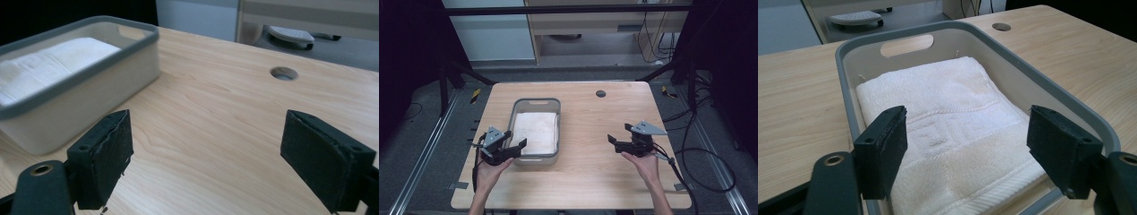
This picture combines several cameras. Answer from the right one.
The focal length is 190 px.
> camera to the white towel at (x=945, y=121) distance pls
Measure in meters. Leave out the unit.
0.191
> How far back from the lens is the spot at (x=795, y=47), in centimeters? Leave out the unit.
112.9
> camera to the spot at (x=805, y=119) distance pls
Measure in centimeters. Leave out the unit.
26.8
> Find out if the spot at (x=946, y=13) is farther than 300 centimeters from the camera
nope
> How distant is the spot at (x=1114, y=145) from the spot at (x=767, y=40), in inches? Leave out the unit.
57.3
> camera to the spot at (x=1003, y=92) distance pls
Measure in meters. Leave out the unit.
0.265
